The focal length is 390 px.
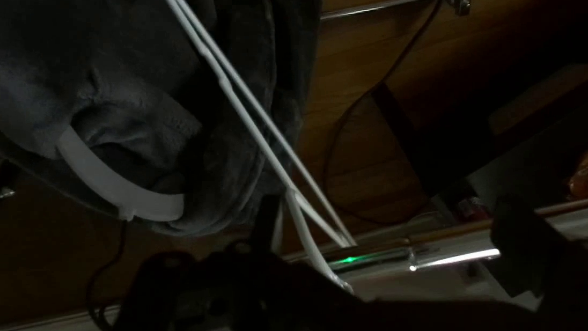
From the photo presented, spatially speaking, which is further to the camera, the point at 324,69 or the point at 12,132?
the point at 324,69

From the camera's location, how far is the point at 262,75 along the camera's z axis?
0.463 meters

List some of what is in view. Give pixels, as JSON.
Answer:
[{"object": "coat hanger", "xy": [291, 187]}]

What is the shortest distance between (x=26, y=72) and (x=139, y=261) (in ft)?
2.108

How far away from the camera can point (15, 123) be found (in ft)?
0.788

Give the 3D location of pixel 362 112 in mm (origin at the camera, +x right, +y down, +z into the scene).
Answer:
(200, -154, 1130)

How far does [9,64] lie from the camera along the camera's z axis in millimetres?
226

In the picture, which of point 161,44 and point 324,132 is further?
point 324,132

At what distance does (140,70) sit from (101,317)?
346 mm

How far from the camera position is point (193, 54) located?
0.529 metres

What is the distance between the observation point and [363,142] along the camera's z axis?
1.201 meters

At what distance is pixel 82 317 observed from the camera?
0.726 feet

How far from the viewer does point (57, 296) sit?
2.790ft

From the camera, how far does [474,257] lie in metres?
0.223

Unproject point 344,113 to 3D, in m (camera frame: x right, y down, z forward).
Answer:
(0.147, -0.150, 1.126)

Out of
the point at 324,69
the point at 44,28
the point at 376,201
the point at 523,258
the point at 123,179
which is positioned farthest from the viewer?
the point at 376,201

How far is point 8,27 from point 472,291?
4.132 feet

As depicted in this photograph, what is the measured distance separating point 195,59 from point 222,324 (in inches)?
18.19
